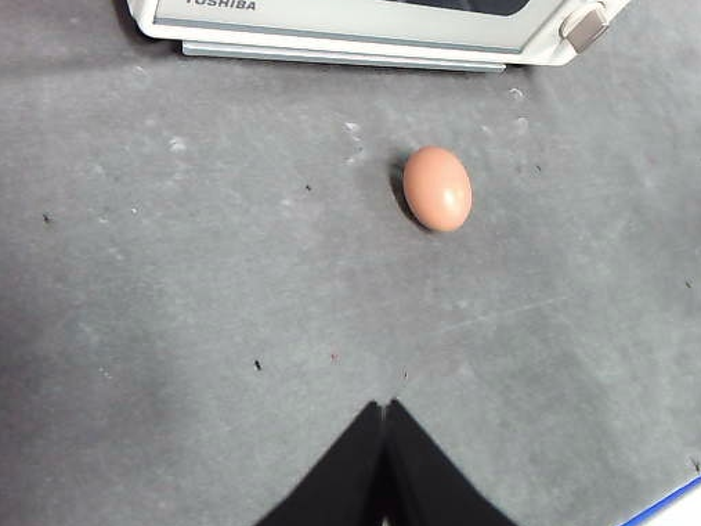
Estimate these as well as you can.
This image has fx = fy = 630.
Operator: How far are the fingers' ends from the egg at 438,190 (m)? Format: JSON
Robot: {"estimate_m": 0.291}
